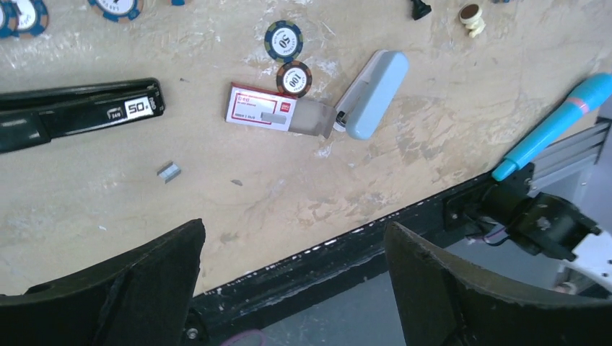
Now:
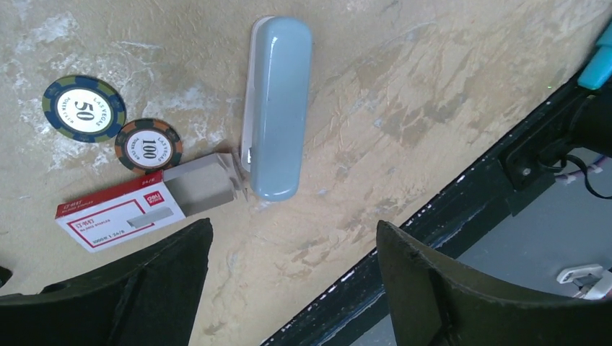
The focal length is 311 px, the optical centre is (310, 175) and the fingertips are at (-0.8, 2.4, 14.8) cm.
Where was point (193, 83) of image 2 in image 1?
[335, 60]
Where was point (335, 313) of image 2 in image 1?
[305, 274]
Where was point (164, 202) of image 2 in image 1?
[287, 113]
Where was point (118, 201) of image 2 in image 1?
[269, 97]
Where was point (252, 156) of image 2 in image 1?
[345, 116]
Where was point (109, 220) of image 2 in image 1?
[254, 106]
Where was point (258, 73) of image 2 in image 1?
[377, 74]
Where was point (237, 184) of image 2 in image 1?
[321, 129]
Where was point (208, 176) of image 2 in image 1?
[308, 114]
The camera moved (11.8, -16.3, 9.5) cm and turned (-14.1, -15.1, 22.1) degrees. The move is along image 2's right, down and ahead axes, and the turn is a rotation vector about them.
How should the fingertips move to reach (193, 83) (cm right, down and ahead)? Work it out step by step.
Same point in image 1: (335, 60)
Lens distortion: small
With the camera's turn undone = (335, 60) rotated by (14.1, 15.1, -22.1) degrees = (358, -62)
Disparity in x = 358 − 193 = 165 px
Pixels from centre = 358 − 310 = 48 px
Depth = (focal length × move right − pixels from centre × move ahead) ÷ disparity = (311 × 11.8 − 48 × 9.5) ÷ 165 = (3669.8 − 456) ÷ 165 = 3213.8 ÷ 165 = 19.5 cm
Right of the camera = (x − centre x) × depth ÷ focal length = (193 − 310) × 19.5 ÷ 311 = -7.3 cm
Down from the camera = (y − centre y) × depth ÷ focal length = (83 − 175) × 19.5 ÷ 311 = -5.8 cm
Offset = (right, down, depth) − fingertips = (-7.3, -5.8, 19.5) − (-0.8, 2.4, 14.8) = (-6.5, -8.2, 4.7) cm
Between the fingers? no
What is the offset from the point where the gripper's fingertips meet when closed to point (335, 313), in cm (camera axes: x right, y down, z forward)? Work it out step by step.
Same point in image 1: (305, 274)
Lens distortion: small
With the camera's turn undone = (305, 274) rotated by (14.1, 15.1, -22.1) degrees = (409, 177)
Disparity in y = 177 − 313 = -136 px
Pixels from centre = 177 − 175 = 2 px
Depth = (focal length × move down − pixels from centre × move ahead) ÷ disparity = (311 × (-16.3) − 2 × 9.5) ÷ (-136) = (-5069.3 − 19) ÷ (-136) = -5088.3 ÷ (-136) = 37.4 cm
Right of the camera = (x − centre x) × depth ÷ focal length = (335 − 310) × 37.4 ÷ 311 = 3.0 cm
Down from the camera = (y − centre y) × depth ÷ focal length = (313 − 175) × 37.4 ÷ 311 = 16.6 cm
Offset = (right, down, depth) − fingertips = (3.0, 16.6, 37.4) − (-0.8, 2.4, 14.8) = (3.8, 14.2, 22.6) cm
Between the fingers? no
